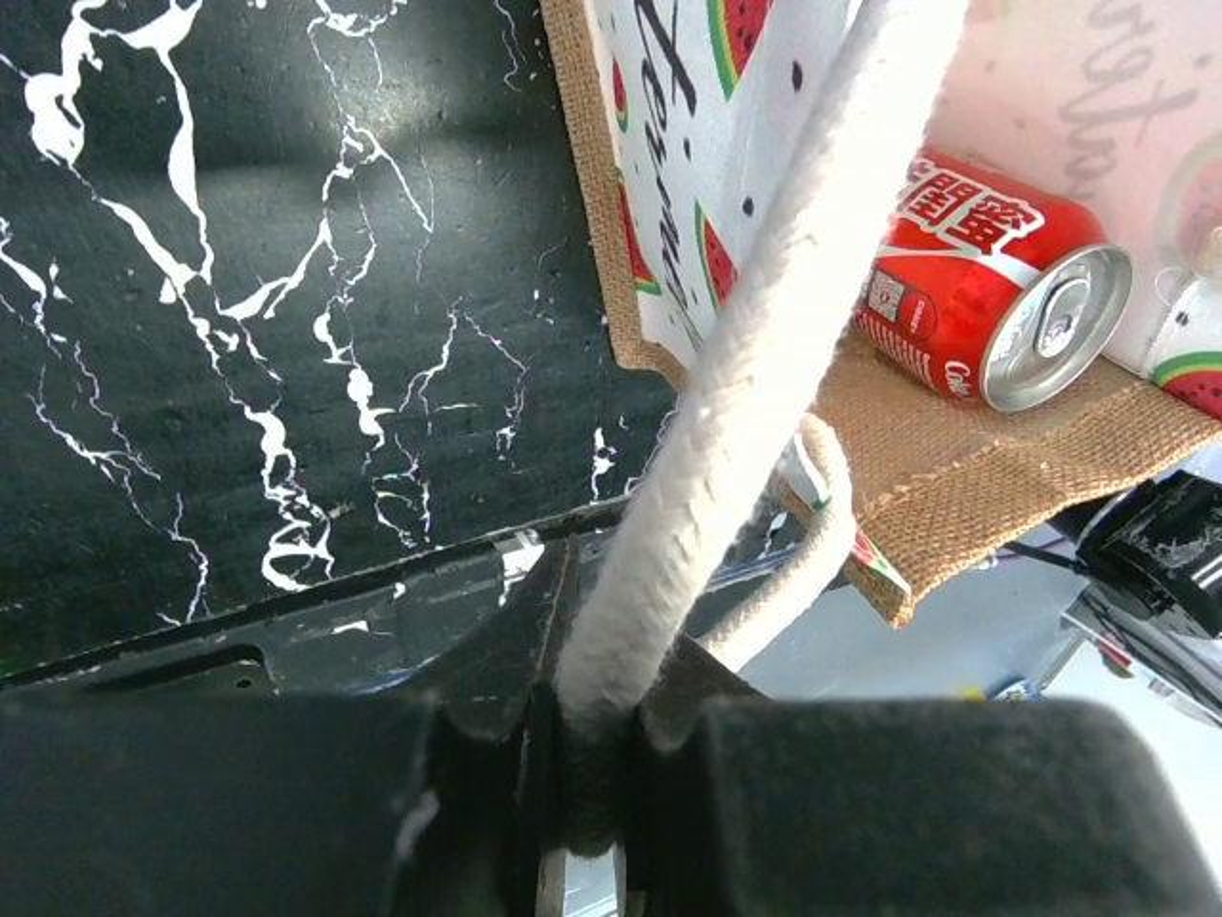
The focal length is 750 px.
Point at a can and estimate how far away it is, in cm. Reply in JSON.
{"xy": [995, 291], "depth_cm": 20.6}
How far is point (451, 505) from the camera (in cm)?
31.5
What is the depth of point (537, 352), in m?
0.286
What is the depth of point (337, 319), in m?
0.244
